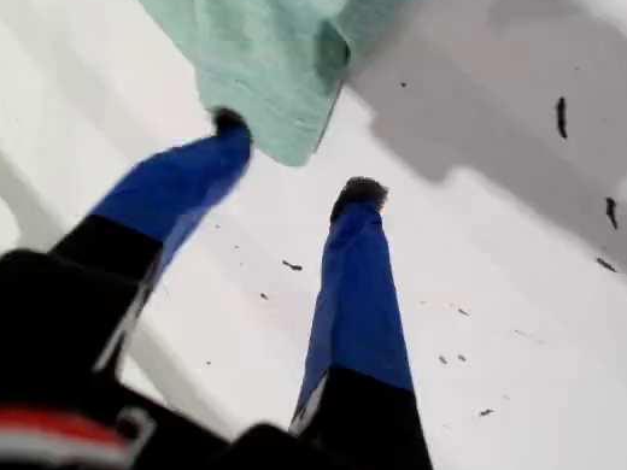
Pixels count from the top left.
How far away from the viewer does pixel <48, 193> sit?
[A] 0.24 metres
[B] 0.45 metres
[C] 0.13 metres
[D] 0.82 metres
B
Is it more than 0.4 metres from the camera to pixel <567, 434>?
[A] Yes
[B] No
B
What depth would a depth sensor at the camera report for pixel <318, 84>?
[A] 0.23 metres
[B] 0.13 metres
A
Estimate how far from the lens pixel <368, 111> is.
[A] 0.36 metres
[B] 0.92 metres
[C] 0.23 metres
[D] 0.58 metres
C
